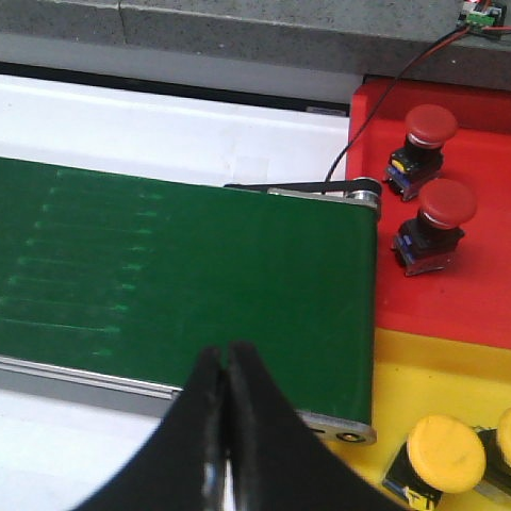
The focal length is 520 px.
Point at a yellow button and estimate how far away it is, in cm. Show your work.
Position in the image: (445, 451)
Opposite edges: (422, 478), (471, 429)
Size in pixels = sqrt((471 - 422)^2 + (478 - 429)^2) = 69 px
Physical size: about 3.6 cm
Depth = focal length * physical size / size in pixels = 520 * 3.6 / 69 = 27.1 cm
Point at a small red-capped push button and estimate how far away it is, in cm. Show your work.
Position in the image: (448, 201)
Opposite edges: (421, 211), (474, 193)
Size in pixels = sqrt((474 - 421)^2 + (211 - 193)^2) = 56 px
Physical size: about 3.8 cm
Depth = focal length * physical size / size in pixels = 520 * 3.8 / 56 = 35.3 cm
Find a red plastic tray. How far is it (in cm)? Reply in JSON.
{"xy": [499, 297], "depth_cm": 39.9}
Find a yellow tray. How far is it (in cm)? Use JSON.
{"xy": [424, 375], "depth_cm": 36.8}
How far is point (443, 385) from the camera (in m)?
0.363
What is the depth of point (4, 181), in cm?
38.2
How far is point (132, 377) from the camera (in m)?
0.301
